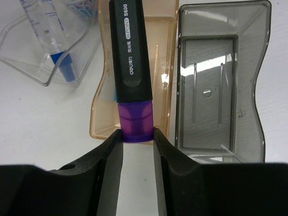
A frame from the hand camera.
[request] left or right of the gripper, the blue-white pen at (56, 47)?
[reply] Left!
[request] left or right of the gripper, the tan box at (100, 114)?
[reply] Left!
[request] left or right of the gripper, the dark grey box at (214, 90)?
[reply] Right!
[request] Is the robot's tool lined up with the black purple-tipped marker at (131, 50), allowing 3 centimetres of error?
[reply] nope
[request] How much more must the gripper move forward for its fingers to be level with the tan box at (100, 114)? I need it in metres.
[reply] Estimated 0.041 metres.
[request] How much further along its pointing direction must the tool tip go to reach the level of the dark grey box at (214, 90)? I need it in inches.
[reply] Still 3.1 inches.
